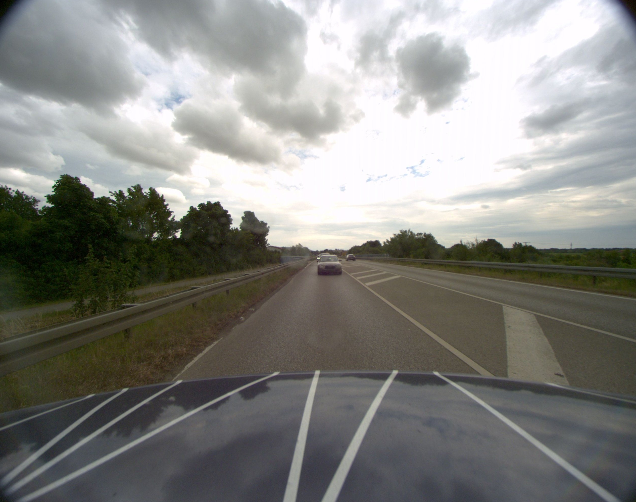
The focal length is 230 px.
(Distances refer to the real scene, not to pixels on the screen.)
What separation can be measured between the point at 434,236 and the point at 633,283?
96.5 ft

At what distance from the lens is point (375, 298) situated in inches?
318

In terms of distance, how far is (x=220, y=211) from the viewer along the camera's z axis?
2303 centimetres

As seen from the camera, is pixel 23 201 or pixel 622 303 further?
pixel 23 201

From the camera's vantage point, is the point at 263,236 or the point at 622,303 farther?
the point at 263,236

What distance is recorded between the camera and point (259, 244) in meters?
31.5

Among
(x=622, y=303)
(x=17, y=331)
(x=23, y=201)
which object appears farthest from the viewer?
(x=23, y=201)

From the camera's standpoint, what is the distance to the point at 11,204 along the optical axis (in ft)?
68.4

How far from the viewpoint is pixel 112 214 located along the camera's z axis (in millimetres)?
15129

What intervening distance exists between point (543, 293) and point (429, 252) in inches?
1098

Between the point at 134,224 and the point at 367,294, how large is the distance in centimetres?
1838

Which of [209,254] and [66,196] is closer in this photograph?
[66,196]

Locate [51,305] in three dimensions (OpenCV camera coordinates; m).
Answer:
(-13.24, 2.73, 11.34)

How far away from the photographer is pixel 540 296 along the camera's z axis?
7.60m

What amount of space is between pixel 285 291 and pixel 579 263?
2798 inches

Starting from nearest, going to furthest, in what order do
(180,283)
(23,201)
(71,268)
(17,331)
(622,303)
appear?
(622,303) → (17,331) → (71,268) → (180,283) → (23,201)

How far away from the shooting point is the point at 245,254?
27632mm

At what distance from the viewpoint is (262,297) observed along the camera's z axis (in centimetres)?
842

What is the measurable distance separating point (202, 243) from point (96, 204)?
10.3 metres

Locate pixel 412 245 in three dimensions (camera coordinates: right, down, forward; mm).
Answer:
(14527, -795, 35546)

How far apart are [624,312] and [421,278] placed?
323 inches

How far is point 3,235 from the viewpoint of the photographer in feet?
38.1

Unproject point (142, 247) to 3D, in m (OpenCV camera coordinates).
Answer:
(-13.36, -0.21, 17.45)
